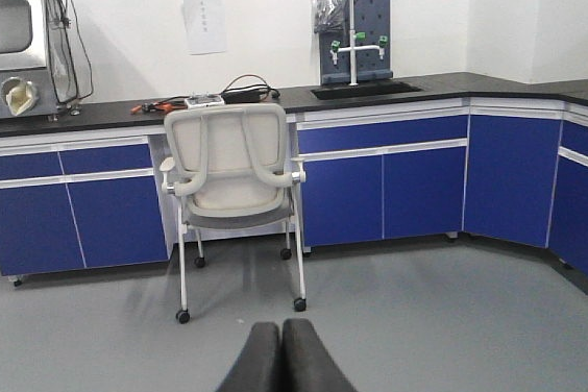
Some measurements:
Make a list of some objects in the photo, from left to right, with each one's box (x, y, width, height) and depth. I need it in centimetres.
1. white mesh office chair: [161, 103, 146, 220], 185.6 cm
2. white electronic device: [185, 94, 40, 15], 227.4 cm
3. black cable: [220, 74, 59, 29], 241.2 cm
4. blue cabinet: [298, 115, 170, 38], 228.8 cm
5. blue cabinet: [302, 156, 81, 90], 240.1 cm
6. black sink: [311, 80, 111, 20], 261.2 cm
7. blue cabinet: [384, 147, 82, 91], 241.6 cm
8. blue cabinet: [464, 115, 97, 132], 223.0 cm

